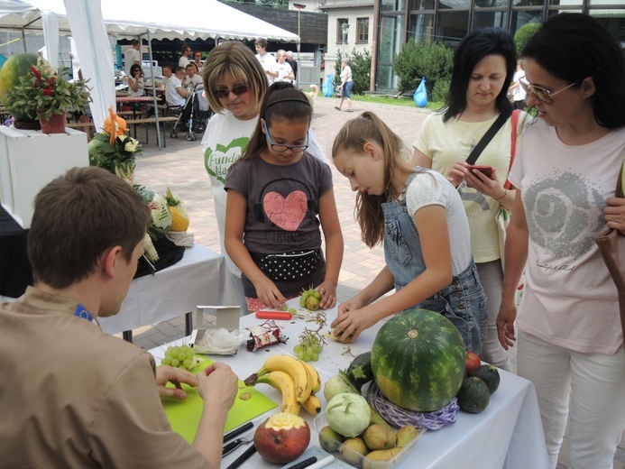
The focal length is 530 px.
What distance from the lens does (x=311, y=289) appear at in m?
2.39

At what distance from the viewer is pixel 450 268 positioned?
193 cm

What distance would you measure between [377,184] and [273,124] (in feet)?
2.14

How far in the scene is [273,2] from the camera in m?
78.6

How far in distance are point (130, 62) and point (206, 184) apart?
27.3ft

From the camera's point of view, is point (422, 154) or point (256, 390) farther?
point (422, 154)

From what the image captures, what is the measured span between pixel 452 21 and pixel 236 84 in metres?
22.3

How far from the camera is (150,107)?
15.5 meters

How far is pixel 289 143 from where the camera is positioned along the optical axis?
8.18ft

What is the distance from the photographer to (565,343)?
1963 millimetres

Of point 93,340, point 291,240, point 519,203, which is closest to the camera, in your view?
point 93,340

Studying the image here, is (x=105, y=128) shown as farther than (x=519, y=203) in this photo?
Yes

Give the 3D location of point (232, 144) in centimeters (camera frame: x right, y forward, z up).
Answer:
(-46, 305, 52)

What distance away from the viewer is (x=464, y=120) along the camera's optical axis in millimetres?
2828

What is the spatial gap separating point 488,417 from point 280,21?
37042mm

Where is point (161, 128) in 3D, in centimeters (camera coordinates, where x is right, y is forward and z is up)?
(-438, 1534, 308)

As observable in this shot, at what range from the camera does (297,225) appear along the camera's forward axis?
2621 mm

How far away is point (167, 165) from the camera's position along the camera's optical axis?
10.4 metres

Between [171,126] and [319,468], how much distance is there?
1512 centimetres

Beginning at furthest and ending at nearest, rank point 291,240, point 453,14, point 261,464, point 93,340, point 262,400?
point 453,14
point 291,240
point 262,400
point 261,464
point 93,340

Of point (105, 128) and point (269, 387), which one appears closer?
point (269, 387)

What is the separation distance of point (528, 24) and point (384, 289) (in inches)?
747

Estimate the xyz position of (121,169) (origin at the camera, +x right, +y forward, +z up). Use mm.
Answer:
(-1070, 2955, 366)
